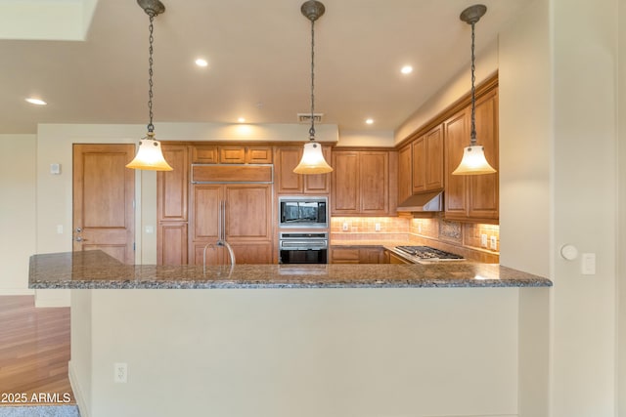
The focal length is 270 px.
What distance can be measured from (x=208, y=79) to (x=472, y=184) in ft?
7.96

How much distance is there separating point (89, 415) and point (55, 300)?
2.95 meters

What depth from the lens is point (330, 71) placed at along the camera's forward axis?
225cm

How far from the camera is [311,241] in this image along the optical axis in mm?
3705

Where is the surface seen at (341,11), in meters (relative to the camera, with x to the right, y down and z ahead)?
(0.17, -1.15, 1.58)

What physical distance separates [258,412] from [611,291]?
6.69 ft

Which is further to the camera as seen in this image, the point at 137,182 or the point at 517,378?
the point at 137,182

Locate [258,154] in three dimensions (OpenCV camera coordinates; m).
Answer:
(-0.75, -0.74, 3.73)

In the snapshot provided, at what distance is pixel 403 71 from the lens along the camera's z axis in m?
2.27

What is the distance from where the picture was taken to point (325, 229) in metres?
3.73

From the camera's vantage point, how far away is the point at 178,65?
218cm

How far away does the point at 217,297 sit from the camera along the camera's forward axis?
1.57 m

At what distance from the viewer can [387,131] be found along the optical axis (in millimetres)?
4043

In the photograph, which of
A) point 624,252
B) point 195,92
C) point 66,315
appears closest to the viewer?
point 624,252

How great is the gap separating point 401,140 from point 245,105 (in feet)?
6.91

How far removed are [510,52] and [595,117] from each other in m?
0.61

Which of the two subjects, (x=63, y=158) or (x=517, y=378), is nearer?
(x=517, y=378)

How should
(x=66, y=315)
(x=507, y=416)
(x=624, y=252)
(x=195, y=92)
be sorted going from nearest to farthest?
(x=624, y=252)
(x=507, y=416)
(x=195, y=92)
(x=66, y=315)

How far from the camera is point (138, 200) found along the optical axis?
12.2 ft

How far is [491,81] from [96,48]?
9.23 ft

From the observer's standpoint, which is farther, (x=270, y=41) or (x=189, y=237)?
(x=189, y=237)

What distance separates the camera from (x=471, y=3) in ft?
5.00

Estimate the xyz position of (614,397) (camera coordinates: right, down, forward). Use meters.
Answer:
(1.59, 1.00, 1.42)
